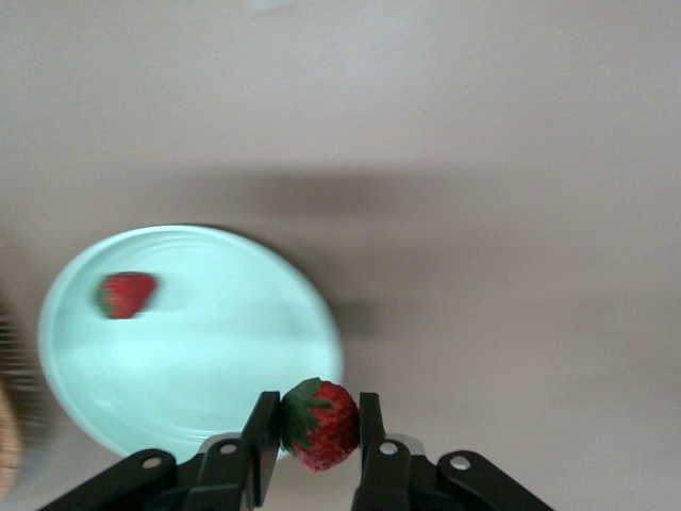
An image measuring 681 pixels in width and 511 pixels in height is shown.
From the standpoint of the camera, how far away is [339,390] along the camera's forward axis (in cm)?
15.7

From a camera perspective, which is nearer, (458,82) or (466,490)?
(466,490)

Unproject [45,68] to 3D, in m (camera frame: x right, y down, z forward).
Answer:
(-0.177, -0.113, 0.242)

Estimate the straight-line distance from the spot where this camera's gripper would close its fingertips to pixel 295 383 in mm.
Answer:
150

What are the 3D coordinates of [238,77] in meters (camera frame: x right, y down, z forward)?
(-0.063, -0.110, 0.246)

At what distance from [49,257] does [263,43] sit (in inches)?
8.02

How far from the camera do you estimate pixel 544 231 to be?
28.3 centimetres

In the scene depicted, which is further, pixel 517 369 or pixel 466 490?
pixel 517 369

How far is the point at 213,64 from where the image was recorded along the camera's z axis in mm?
244

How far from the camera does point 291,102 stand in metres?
0.25

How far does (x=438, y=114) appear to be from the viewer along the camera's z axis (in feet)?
0.84

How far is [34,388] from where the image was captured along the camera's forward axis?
0.32 m

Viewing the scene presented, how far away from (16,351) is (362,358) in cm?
25.8

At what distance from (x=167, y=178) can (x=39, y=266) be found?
11.4 centimetres

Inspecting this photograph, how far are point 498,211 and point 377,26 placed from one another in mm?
139

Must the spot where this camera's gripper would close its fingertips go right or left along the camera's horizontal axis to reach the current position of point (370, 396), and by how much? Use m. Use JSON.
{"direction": "right", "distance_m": 0.020}

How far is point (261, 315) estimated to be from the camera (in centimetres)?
29.4

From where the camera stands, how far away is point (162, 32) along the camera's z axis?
0.779 ft

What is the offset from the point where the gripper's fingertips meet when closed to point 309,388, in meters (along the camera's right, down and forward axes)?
(-0.003, -0.013, -0.007)

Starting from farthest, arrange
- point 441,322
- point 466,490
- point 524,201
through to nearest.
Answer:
point 441,322 → point 524,201 → point 466,490

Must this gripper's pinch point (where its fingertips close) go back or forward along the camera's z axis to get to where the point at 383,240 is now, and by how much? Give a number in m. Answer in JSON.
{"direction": "forward", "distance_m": 0.118}

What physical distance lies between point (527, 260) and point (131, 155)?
27.4 centimetres

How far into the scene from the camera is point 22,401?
319 millimetres

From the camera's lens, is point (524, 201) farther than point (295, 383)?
No

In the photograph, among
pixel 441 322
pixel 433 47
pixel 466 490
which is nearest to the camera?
pixel 466 490

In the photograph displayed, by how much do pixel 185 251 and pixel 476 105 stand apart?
0.21 meters

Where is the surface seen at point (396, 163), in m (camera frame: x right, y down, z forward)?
(0.034, -0.062, 0.265)
